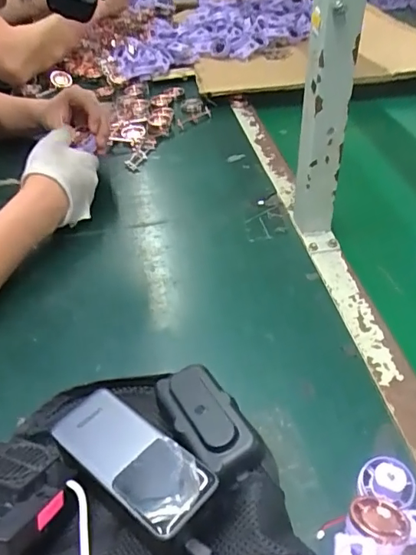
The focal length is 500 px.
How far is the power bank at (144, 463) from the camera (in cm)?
34.8
